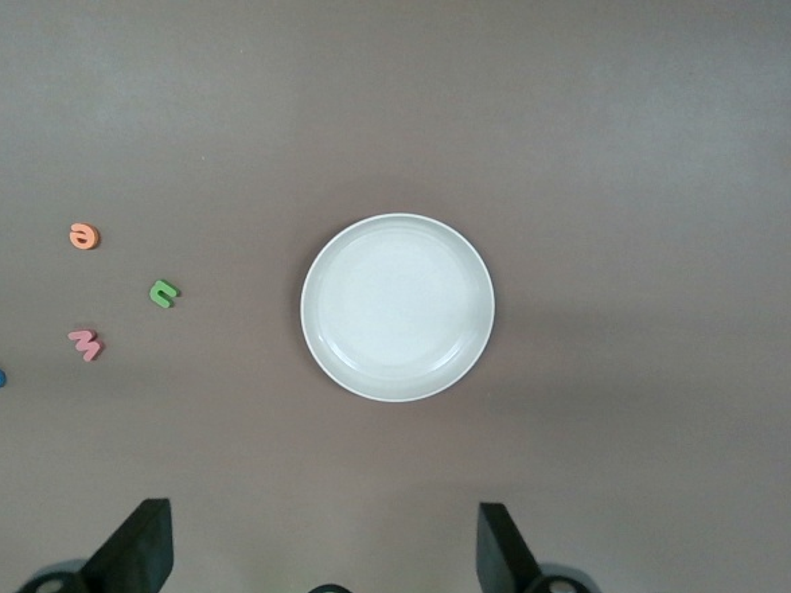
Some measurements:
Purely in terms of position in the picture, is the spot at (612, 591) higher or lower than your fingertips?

Lower.

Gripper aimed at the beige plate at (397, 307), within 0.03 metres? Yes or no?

No.

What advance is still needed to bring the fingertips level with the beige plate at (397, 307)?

About 39.4 centimetres.

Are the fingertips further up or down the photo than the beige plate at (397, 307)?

Down.

